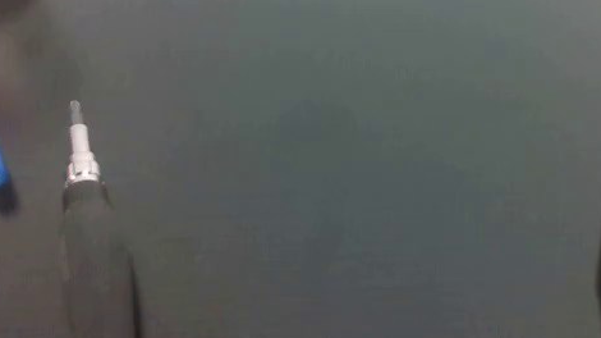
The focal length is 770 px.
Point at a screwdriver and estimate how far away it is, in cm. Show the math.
Pixel: (96, 265)
Opposite edges: (62, 247), (123, 242)
Apparent size = sqrt((123 - 62)**2 + (247 - 242)**2) = 61 px
True size ~ 2.0 cm
Depth = focal length * true size / apparent size = 770 * 2.0 / 61 = 25.2 cm
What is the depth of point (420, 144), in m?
0.31
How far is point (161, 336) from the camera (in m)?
0.24
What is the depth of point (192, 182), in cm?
28.9
